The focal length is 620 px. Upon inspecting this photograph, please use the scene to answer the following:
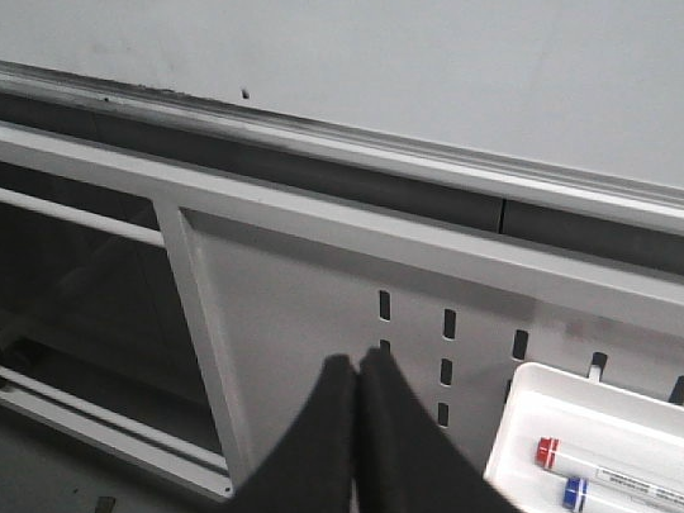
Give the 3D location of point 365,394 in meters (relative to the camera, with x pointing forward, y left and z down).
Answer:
(0.096, -0.004, 0.021)

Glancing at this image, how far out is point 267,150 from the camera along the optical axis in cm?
34.9

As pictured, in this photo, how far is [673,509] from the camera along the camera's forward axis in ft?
0.978

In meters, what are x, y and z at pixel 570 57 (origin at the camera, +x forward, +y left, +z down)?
(0.247, -0.093, -0.081)

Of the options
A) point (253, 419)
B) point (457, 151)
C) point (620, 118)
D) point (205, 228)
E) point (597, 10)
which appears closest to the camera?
point (597, 10)

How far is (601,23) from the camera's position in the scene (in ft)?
0.768

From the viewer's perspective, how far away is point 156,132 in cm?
37.0

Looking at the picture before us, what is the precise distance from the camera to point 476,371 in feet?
1.298

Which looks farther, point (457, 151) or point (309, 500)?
point (457, 151)

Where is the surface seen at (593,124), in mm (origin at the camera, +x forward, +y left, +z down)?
(261, -108, -56)

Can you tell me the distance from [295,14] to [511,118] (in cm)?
11.0

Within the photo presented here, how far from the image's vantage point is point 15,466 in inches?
42.88

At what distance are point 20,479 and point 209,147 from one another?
943 millimetres

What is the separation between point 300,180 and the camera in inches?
13.87

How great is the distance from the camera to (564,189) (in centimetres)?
28.2

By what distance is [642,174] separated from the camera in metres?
0.267

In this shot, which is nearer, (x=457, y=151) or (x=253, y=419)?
(x=457, y=151)

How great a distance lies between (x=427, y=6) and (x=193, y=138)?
0.546 ft

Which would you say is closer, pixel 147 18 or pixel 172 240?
pixel 147 18

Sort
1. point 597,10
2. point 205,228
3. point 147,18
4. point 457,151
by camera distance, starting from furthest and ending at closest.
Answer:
point 205,228 → point 147,18 → point 457,151 → point 597,10

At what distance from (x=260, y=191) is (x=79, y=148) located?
0.130 metres

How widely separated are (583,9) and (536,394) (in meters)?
0.209

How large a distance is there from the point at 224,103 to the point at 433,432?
0.282 meters
